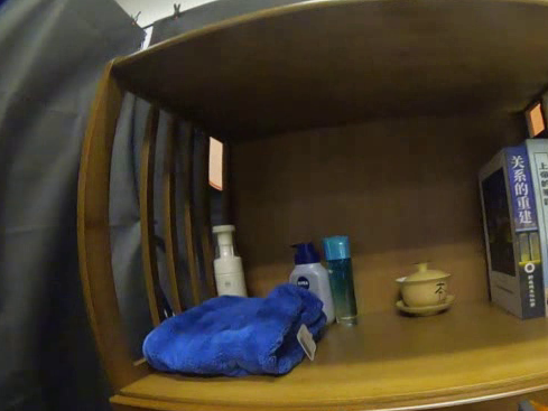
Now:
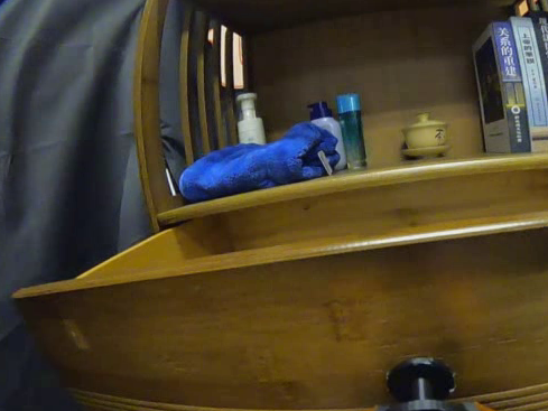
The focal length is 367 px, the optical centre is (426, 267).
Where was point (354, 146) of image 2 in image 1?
[343, 301]
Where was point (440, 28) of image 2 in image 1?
[443, 146]
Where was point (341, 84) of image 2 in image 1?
[330, 214]
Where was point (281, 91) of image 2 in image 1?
[264, 218]
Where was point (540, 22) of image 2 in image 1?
out of view
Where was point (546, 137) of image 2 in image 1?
out of view
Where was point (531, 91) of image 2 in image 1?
out of view
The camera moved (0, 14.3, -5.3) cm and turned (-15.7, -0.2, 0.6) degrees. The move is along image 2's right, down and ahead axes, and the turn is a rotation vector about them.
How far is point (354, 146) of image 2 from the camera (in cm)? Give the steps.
In image 1: (343, 301)
Lens distortion: too large to triangulate
Depth by eye ≈ 59.6 cm
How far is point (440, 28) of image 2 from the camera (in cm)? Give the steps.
In image 1: (443, 146)
Lens distortion: too large to triangulate
Depth by eye ≈ 59.5 cm
